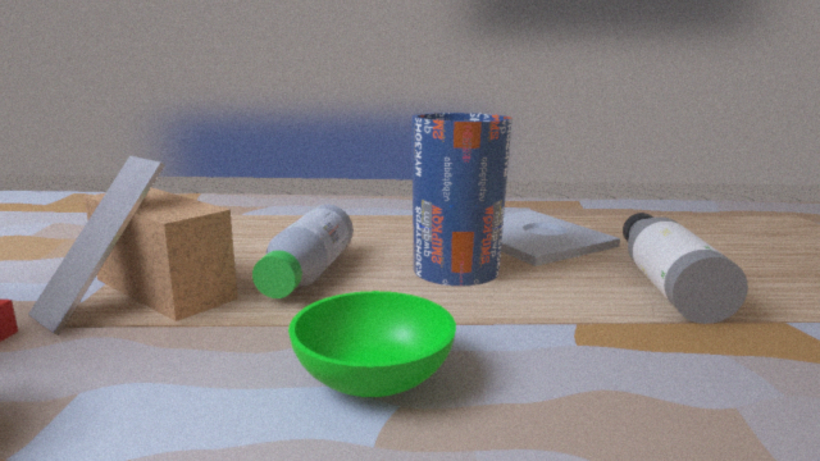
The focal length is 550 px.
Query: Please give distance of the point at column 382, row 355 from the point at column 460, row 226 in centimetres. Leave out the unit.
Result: 13
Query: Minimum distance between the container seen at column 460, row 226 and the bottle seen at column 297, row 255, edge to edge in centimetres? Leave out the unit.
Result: 6
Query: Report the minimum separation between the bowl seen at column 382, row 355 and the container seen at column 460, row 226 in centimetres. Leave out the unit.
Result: 9
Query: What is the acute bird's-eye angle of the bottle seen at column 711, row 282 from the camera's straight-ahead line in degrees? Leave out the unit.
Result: 5
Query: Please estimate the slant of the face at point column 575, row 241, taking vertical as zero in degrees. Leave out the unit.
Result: 88
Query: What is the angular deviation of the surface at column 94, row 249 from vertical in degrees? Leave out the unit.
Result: 40
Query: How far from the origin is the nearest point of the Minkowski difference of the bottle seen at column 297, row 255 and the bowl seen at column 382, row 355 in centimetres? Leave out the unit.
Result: 5
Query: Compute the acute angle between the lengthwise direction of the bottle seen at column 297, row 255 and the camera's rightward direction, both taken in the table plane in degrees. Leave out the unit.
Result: 80
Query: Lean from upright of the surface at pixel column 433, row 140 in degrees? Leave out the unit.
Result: 1
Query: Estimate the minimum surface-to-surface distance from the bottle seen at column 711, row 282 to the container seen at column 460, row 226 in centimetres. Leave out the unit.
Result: 10
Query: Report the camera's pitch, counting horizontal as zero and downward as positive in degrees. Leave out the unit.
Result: 17
